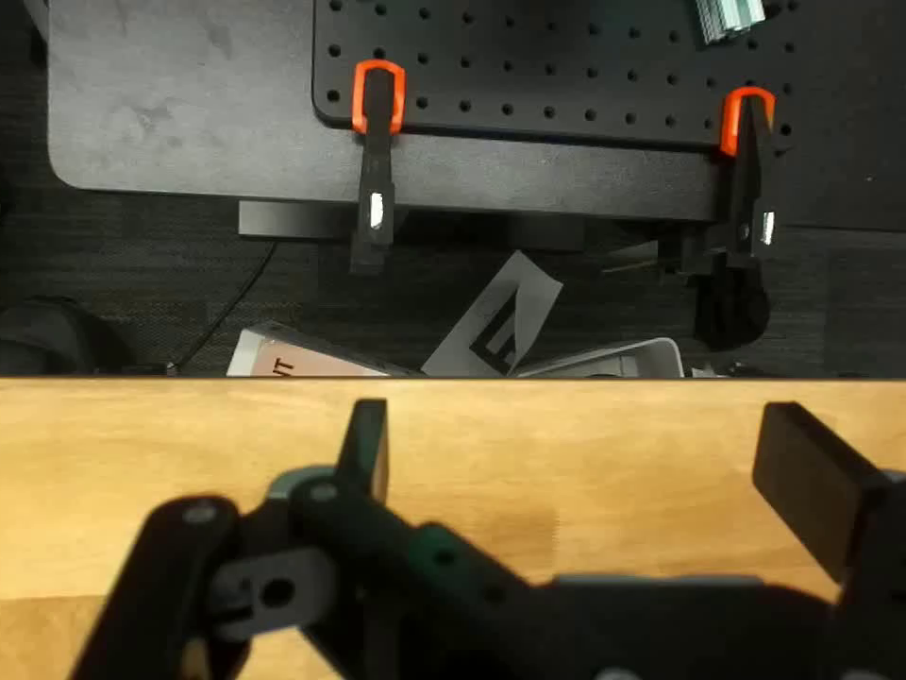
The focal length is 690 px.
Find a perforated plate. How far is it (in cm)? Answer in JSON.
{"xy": [592, 72], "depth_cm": 49.5}
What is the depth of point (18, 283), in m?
1.186
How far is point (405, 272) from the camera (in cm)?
127.6
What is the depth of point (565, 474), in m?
0.514
